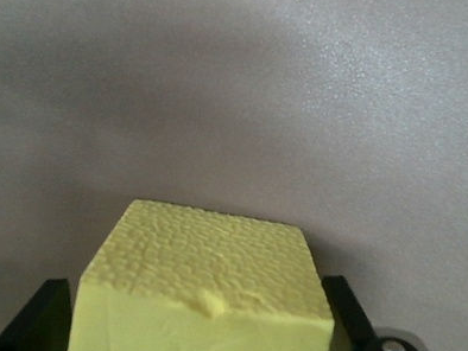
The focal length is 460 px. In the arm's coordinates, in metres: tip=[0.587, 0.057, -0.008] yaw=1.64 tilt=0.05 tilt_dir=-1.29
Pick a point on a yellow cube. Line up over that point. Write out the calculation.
Yellow cube: pixel (202, 306)
Going straight down, the gripper lands at: (196, 286)
Gap right in the picture ~ 0.008 m
Gap up in the picture ~ 0.026 m, after correcting for the viewing angle (in raw pixels, the point is below the landing spot)
Picture right, in the arm's axes = (cos(yaw), sin(yaw)) = (cos(1.64), sin(1.64)) = (-0.069, 0.998)
Picture up, in the arm's axes = (-sin(yaw), cos(yaw)) = (-0.998, -0.069)
Move = gap right * picture right + gap up * picture up = 0.008 * (-0.069, 0.998) + 0.026 * (-0.998, -0.069) = (-0.026, 0.006) m
Target = tip + move = (0.587, 0.057) + (-0.026, 0.006) = (0.561, 0.063) m
Distance to move = sqrt((-0.026)**2 + 0.006**2) = 0.027 m
Lined up before moving (within 0.02 m)? 0.027 >= 0.02, so no
